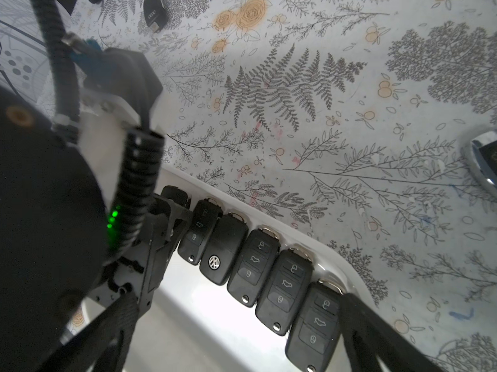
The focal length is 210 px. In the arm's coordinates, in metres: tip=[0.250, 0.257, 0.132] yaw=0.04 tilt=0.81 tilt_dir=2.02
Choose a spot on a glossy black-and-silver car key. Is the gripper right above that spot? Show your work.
Glossy black-and-silver car key: at (231, 230)
Spot straight below the gripper: (282, 277)
Error right in the picture ≈ -0.049 m
Error up in the picture ≈ 0.039 m
Picture right, in the arm's axes = (cos(yaw), sin(yaw)) = (cos(0.04), sin(0.04)) = (0.999, 0.040)
Picture up, in the arm's axes = (-sin(yaw), cos(yaw)) = (-0.040, 0.999)
Move = error right · picture right + error up · picture up = -0.049 · (0.999, 0.040) + 0.039 · (-0.040, 0.999) = (-0.051, 0.037) m
Goal = tip + move = (0.250, 0.257) + (-0.051, 0.037) = (0.199, 0.294) m
Length of the move = √((-0.051)² + 0.037²) = 0.063 m
Lined up (within 0.02 m)? 0.063 ≥ 0.02, so no
